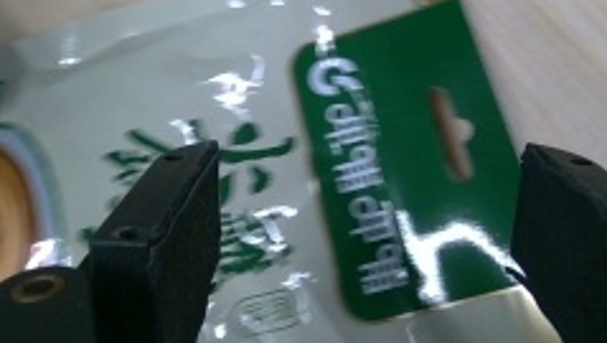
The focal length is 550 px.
1. Where along the depth axis is the pouch near [400, 151], counting from the camera (mm)?
146 millimetres
2. I want to know how far the spot at [267, 110] is from the camera. Report lengths in mm.
156 millimetres
3. the depth at the spot at [486, 107] (mm)?
145 millimetres
4. what depth is the spot at [445, 235] at
Report lengths in mm.
139 millimetres
5. From where this photo was taken, how far away is the spot at [265, 110] (mm)?
156 millimetres
